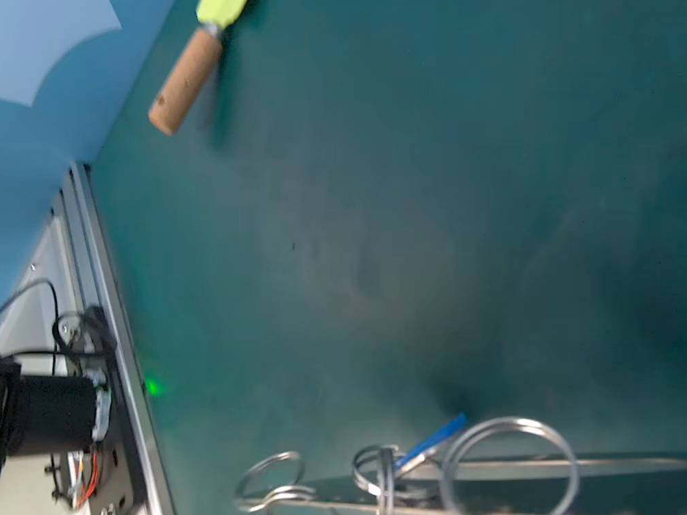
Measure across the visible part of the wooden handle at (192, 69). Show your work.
Actual size ≈ 8.4 cm
Endpoints: (158, 128), (213, 34)
Size in the image = √((213 − 158)² + (128 − 34)²) = 109 px
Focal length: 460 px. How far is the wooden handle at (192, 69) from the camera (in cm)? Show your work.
Depth = focal length × actual size ÷ size in the image = 460 × 8.4 ÷ 109 = 35.4 cm
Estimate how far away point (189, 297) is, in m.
0.360
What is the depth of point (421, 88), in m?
0.247
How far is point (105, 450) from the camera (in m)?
0.383
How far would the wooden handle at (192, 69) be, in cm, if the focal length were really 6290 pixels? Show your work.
Depth = focal length × actual size ÷ size in the image = 6290 × 8.4 ÷ 109 = 484.7 cm
